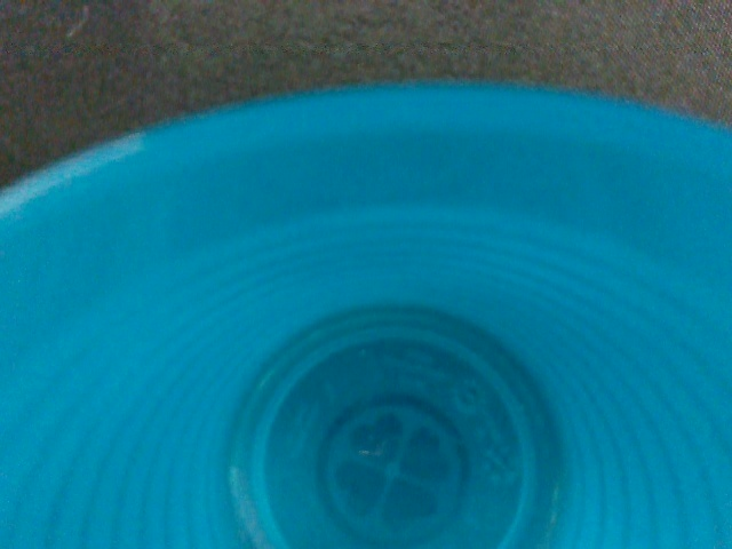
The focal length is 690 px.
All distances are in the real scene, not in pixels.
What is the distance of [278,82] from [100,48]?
0.097 ft

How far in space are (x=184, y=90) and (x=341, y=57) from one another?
26 mm

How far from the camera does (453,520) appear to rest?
112 millimetres

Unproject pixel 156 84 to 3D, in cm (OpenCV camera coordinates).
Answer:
(-3.4, -3.1, 11.4)

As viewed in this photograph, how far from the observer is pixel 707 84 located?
0.367 ft

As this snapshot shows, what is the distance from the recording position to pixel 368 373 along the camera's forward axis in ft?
0.370

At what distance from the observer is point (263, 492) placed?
0.370 ft

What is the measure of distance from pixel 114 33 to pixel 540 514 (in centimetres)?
10.3

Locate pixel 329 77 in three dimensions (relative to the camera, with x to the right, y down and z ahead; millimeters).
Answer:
(-6, -32, 113)

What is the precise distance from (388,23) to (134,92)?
4.3 centimetres

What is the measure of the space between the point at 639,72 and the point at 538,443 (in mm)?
61

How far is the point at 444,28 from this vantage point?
0.113 meters

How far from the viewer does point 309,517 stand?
0.369 feet

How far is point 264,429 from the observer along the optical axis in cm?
11.3

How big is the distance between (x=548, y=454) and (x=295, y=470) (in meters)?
0.040

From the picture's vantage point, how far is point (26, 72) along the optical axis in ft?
0.376

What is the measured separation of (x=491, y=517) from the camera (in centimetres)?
11.2

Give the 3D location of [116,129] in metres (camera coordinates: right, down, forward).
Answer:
(-0.041, -0.024, 0.114)
